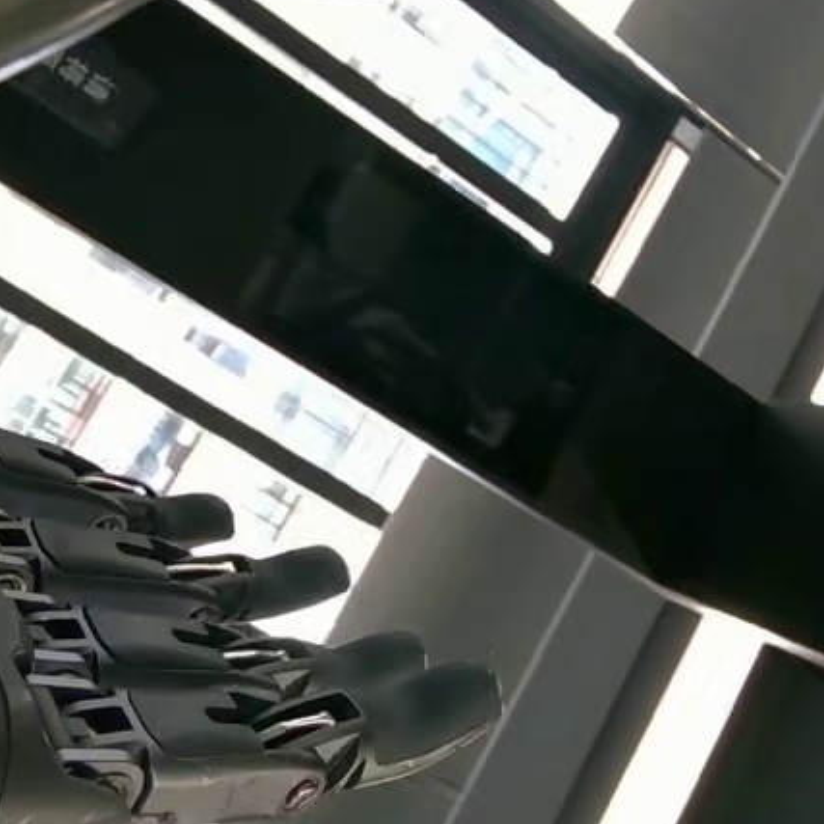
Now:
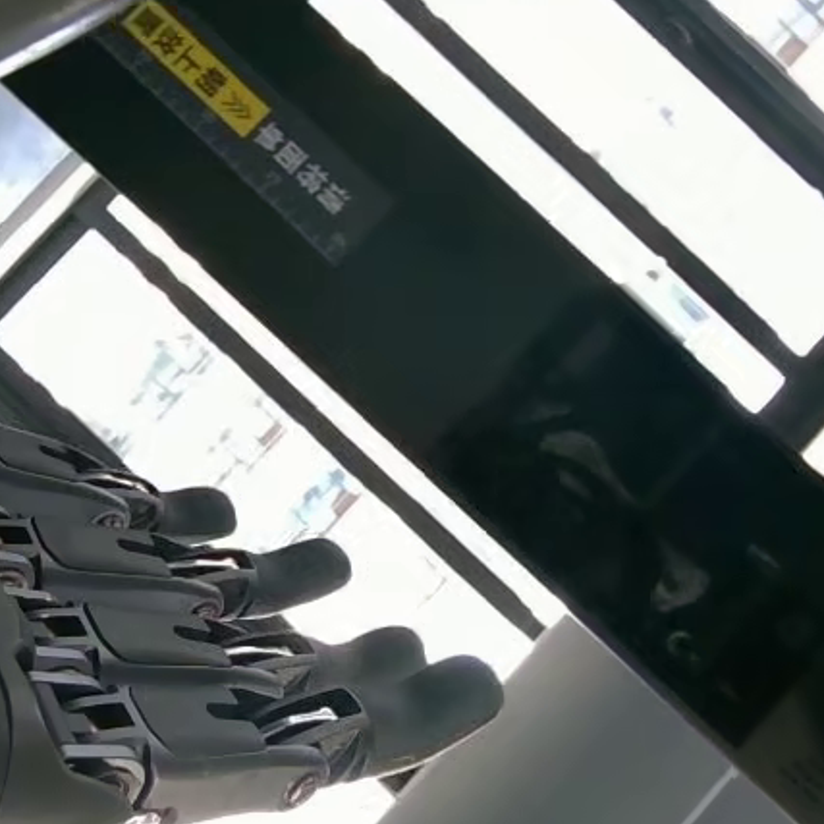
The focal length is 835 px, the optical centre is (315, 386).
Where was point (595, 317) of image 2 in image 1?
[357, 165]
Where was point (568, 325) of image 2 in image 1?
[336, 176]
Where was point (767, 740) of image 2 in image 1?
[558, 486]
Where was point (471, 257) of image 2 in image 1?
[242, 130]
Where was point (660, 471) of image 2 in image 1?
[436, 287]
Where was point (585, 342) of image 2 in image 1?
[353, 188]
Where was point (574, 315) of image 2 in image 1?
[339, 167]
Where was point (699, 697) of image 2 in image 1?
[502, 466]
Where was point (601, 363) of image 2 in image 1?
[370, 205]
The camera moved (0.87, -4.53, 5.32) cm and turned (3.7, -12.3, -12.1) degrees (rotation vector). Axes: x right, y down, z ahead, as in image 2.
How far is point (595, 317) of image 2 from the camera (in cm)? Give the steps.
Same point in image 1: (357, 165)
Lens distortion: small
Without the rotation = (357, 165) rotated by (-3.7, 12.3, 12.1) degrees = (580, 247)
Disparity in y = 247 - 317 = -70 px
Pixels from centre = 247 - 386 = -139 px
Depth = (focal length * move down - pixels from centre * move ahead) / disparity = (835 * (-4.53) - (-139) * 5.32) / (-70) = (-3782.55 - (-739.48)) / (-70) = -3043.07 / (-70) = 43.5 cm
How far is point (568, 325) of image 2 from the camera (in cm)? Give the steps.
Same point in image 1: (336, 176)
Lens distortion: small
Without the rotation = (336, 176) rotated by (-3.7, 12.3, 12.1) degrees = (556, 255)
Disparity in y = 255 - 325 = -70 px
Pixels from centre = 255 - 386 = -131 px
Depth = (focal length * move down - pixels from centre * move ahead) / disparity = (835 * (-4.53) - (-131) * 5.32) / (-70) = (-3782.55 - (-696.92)) / (-70) = -3085.63 / (-70) = 44.1 cm
